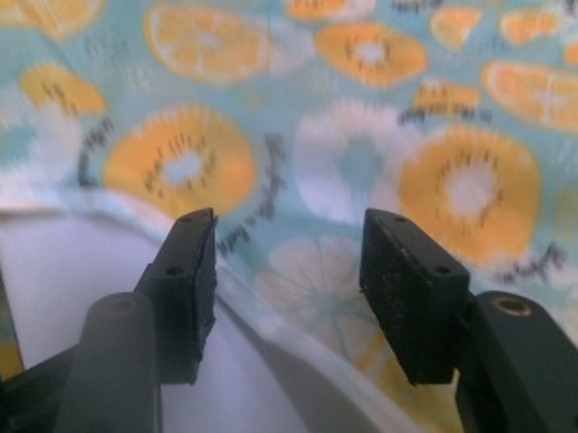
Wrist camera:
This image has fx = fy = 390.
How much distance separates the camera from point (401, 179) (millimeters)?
About 138 millimeters.
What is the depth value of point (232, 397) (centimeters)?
About 10.3 centimeters.
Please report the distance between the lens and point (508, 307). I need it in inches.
About 2.7 inches.
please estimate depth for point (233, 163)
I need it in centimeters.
About 13.7 centimeters.
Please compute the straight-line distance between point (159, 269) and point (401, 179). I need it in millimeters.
About 93 millimeters.
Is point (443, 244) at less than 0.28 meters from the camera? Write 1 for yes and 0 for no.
1
